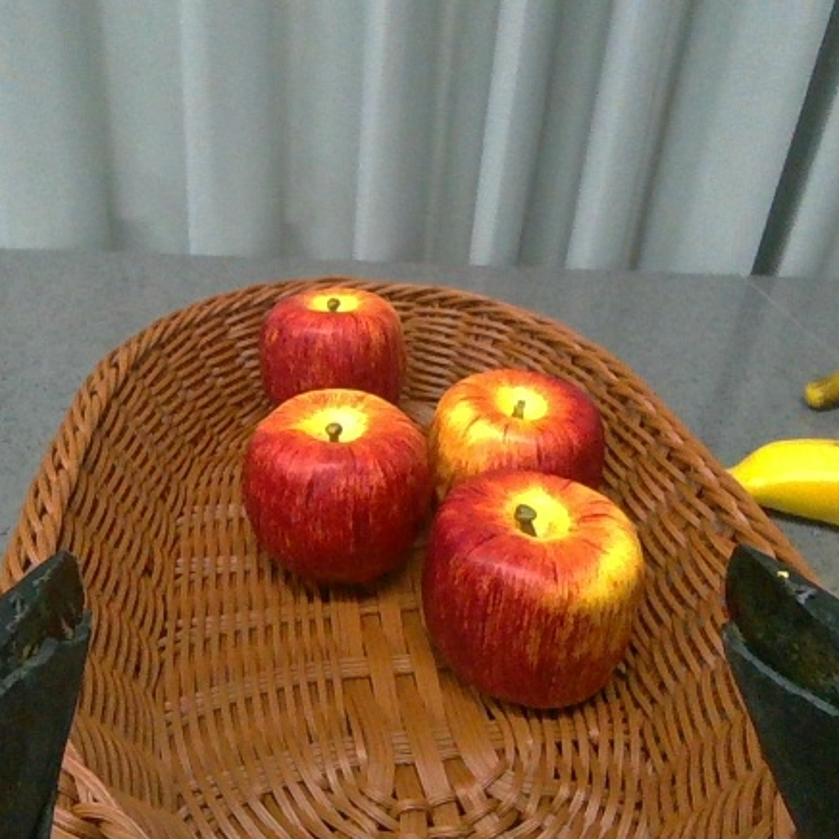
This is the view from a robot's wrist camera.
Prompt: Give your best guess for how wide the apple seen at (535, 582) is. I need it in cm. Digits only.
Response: 6.3

